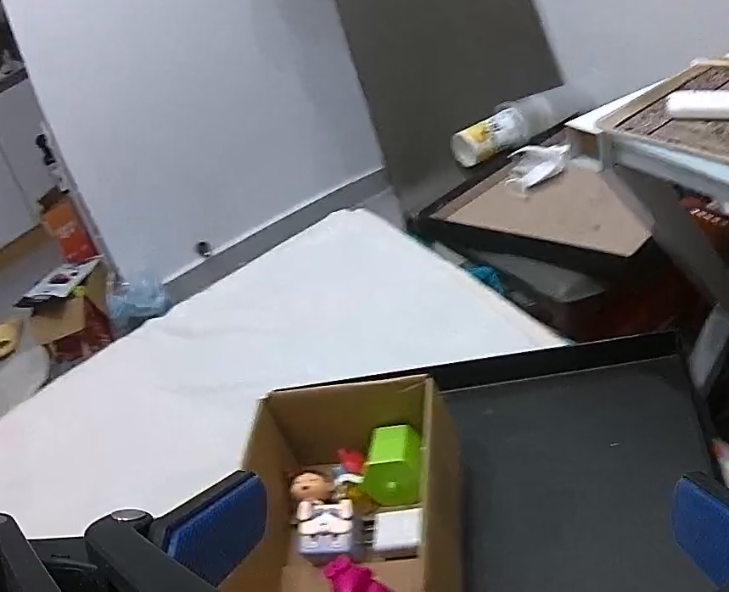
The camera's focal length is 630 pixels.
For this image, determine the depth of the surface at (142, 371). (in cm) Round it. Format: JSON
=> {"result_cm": 80}
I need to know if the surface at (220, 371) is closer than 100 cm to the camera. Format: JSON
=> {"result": true}
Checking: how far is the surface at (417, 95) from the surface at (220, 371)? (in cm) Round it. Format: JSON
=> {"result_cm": 56}
